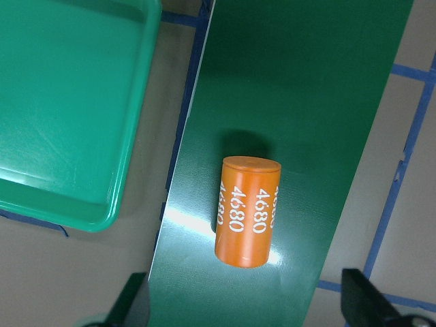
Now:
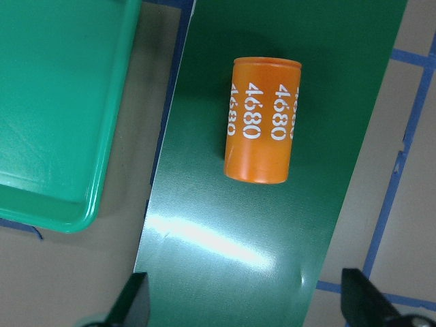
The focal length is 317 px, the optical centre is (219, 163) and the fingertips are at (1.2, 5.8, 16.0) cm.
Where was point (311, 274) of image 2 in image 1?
[310, 279]
